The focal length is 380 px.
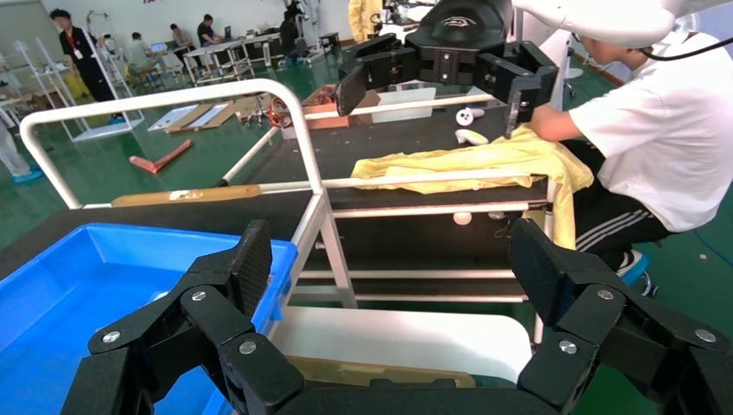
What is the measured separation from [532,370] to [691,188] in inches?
70.29

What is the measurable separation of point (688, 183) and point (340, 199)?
1304 mm

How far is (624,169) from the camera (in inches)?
58.88

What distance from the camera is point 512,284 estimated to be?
1.438m

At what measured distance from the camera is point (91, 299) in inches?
21.30

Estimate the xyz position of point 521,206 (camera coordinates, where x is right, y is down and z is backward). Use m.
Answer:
(0.502, -0.019, -1.224)

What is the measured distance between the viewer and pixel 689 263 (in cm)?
212.5

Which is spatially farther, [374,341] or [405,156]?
[405,156]

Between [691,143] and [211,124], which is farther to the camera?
[211,124]

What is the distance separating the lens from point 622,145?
131.3 cm

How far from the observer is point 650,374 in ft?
0.324

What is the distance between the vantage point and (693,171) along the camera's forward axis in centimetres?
136.0

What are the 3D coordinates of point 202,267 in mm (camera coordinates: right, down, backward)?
(-53, 18, -121)

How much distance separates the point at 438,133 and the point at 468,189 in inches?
16.25

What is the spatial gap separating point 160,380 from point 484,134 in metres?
1.451

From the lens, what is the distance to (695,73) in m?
1.171

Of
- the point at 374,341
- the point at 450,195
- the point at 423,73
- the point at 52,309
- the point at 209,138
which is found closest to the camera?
the point at 423,73

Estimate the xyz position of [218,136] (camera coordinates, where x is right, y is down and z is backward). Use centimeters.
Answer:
(-172.7, -87.9, -434.1)

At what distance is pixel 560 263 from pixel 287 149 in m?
1.567

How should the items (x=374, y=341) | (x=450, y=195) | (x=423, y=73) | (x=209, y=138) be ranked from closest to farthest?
(x=423, y=73) → (x=374, y=341) → (x=450, y=195) → (x=209, y=138)

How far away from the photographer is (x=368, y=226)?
1.743 meters

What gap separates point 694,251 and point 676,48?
5.168 feet

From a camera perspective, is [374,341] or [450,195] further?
[450,195]
